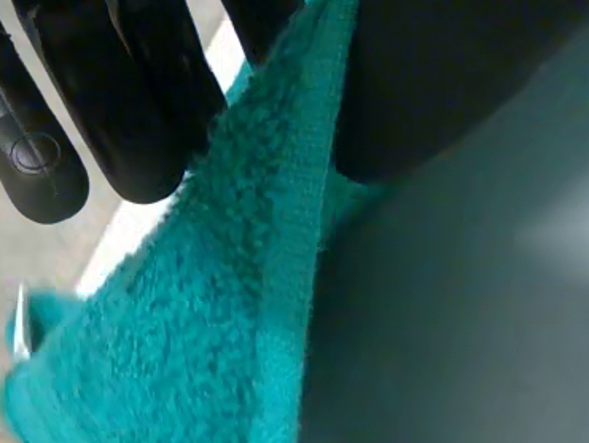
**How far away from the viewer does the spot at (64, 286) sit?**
62 centimeters.

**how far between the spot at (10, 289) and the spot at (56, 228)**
7 centimeters.

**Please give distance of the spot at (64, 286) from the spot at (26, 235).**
7 centimeters.

